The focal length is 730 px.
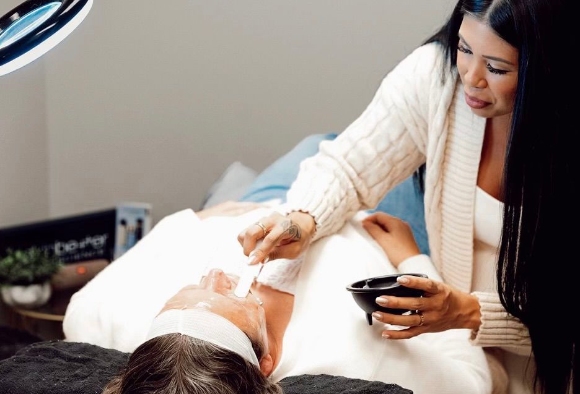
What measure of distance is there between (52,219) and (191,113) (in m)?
0.64

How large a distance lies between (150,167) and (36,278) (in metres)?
0.63

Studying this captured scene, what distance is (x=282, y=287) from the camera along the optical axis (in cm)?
160

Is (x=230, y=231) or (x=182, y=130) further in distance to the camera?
(x=182, y=130)

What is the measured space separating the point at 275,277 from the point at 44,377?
1.70 ft

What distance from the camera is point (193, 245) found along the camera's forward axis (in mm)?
1731

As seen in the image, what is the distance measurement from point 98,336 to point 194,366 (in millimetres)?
505

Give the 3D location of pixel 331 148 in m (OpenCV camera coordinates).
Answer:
(0.10, -0.12, 1.75)

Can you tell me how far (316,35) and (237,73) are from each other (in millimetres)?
334

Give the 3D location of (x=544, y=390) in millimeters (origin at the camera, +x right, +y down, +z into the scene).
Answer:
(549, 419, 1568)

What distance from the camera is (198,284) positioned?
1414 millimetres

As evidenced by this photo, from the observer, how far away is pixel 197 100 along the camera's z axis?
2.79m

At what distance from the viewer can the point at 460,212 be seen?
166 cm

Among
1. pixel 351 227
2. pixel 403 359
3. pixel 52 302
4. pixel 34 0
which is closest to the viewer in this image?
pixel 34 0

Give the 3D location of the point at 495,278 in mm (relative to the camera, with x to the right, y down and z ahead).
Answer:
(476, 189, 1682)

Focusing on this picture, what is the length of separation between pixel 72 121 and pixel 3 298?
2.39 feet

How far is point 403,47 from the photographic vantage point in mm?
2567

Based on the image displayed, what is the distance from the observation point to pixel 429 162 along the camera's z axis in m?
1.67

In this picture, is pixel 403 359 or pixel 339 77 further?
pixel 339 77

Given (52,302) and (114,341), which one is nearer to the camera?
(114,341)

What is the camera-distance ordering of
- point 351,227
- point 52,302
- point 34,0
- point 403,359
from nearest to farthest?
point 34,0
point 403,359
point 351,227
point 52,302

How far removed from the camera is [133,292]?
1622 millimetres

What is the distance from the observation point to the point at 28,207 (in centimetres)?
281
